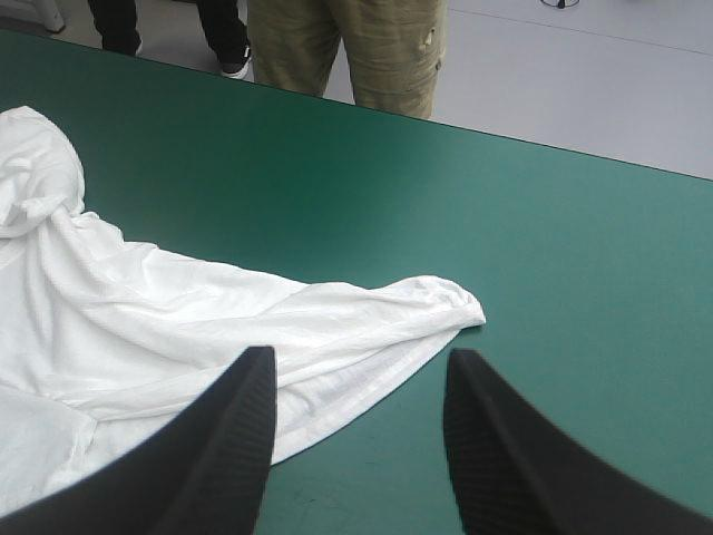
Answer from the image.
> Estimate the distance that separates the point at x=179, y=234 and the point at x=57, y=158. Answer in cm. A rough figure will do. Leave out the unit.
19
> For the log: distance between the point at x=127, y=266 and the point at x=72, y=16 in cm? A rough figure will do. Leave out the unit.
224
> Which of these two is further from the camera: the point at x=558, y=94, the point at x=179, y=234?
point at x=558, y=94
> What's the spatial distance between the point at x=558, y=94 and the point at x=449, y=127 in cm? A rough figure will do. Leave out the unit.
137
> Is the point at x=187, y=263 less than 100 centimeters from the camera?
yep
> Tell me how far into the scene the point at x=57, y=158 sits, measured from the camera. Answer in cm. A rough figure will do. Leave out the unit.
67
